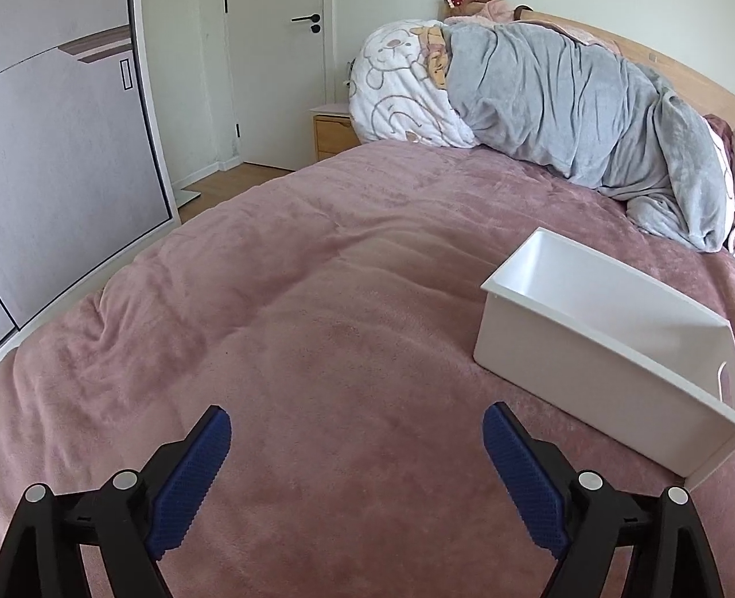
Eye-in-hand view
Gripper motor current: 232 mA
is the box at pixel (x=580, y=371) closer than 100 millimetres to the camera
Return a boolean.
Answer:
False
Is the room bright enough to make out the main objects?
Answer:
Yes, the room is lit well enough to see the main objects clearly.
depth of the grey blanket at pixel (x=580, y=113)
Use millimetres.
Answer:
678
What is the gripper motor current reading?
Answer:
232 mA
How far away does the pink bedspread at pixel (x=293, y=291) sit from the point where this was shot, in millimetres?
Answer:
390
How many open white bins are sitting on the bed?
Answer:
There is one open white bin on the bed.
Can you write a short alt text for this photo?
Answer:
Two gripper fingers with blue pads in front of a bed with a pink cover, a white bin and rumpled bedding.
